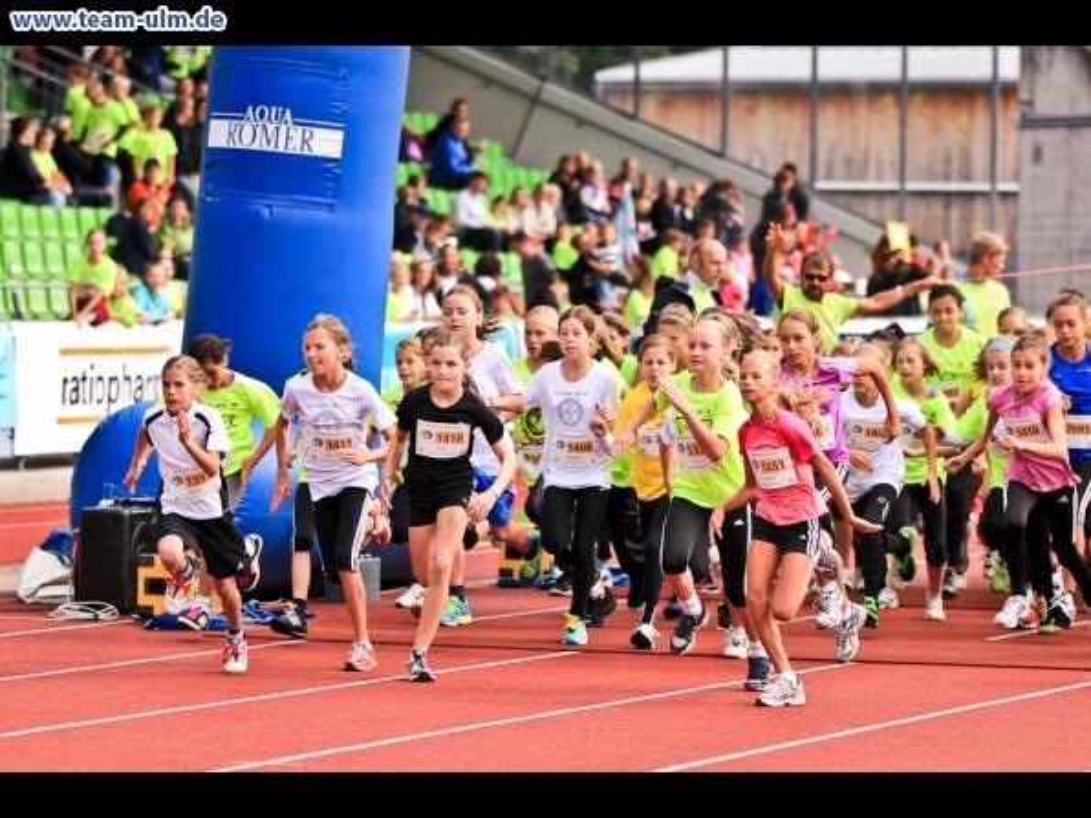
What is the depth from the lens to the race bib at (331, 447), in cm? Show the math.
Edge pixels: (308, 445), (353, 445)
True size across the view ≈ 24.7 cm
Size in pixels = 353 - 308 = 45 px
Focal length ≈ 2640 px
Depth = focal length · true size / size in pixels = 2640 · 24.7 / 45 = 1449.1 cm
